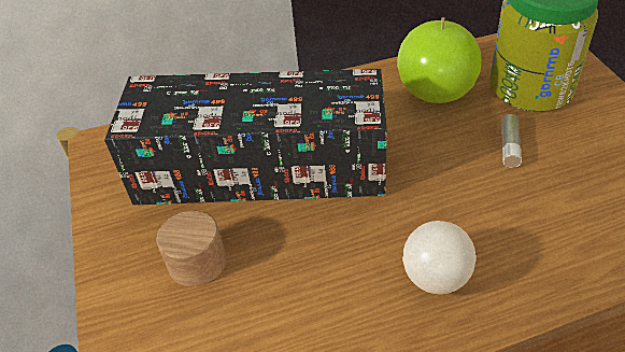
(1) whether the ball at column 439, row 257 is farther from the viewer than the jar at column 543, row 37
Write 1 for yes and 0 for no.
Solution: 0
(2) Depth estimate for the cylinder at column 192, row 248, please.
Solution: 39.2 cm
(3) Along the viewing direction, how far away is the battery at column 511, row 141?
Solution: 46.5 cm
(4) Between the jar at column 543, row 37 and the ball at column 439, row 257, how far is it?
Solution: 20.7 cm
